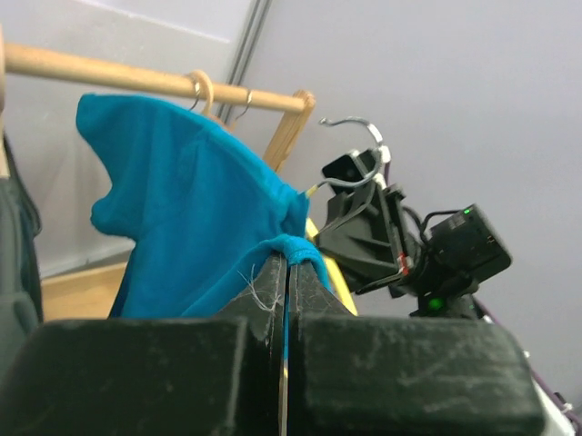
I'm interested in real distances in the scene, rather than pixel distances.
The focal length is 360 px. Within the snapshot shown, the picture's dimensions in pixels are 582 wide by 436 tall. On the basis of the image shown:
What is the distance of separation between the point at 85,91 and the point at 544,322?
0.950 metres

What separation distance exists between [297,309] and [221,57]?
870 mm

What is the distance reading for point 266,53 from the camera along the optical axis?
0.849 meters

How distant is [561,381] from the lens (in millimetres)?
668

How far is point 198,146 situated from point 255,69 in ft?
2.137

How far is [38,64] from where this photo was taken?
0.346 m

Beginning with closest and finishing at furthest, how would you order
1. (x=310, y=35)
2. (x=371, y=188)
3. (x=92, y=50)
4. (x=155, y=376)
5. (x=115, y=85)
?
(x=155, y=376), (x=371, y=188), (x=115, y=85), (x=92, y=50), (x=310, y=35)

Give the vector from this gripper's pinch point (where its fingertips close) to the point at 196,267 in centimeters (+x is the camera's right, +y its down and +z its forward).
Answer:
(-7.8, 2.4, 15.2)

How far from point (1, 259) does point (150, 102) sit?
0.567 feet

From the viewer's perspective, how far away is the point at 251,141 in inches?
36.79

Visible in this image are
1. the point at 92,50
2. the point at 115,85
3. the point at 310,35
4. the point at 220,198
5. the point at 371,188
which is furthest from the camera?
the point at 310,35

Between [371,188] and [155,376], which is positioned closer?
[155,376]

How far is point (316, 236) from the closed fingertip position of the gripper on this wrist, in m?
0.117

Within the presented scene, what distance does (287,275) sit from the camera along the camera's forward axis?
0.116 metres

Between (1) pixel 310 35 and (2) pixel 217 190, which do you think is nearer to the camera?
(2) pixel 217 190

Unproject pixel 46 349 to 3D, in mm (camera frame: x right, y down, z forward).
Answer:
(-22, 12, 32)

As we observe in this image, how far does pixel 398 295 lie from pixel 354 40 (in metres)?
0.559

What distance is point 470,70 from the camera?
63.4 centimetres

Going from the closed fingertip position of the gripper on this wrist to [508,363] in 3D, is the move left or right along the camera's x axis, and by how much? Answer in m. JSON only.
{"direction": "right", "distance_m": 0.022}

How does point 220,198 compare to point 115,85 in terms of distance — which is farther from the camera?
point 115,85

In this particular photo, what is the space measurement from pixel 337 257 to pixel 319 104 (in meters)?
0.612

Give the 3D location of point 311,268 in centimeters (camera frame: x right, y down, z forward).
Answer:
(0.7, 1.7, 12.3)

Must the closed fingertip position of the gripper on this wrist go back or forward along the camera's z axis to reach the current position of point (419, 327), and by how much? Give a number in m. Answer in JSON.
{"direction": "back", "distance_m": 0.115}

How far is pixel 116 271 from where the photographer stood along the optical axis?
0.836 meters

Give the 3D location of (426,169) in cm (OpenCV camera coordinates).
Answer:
(27.3, -10.1, 71.4)

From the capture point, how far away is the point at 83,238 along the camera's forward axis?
84.5 centimetres

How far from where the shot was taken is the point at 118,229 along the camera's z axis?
1.180 feet
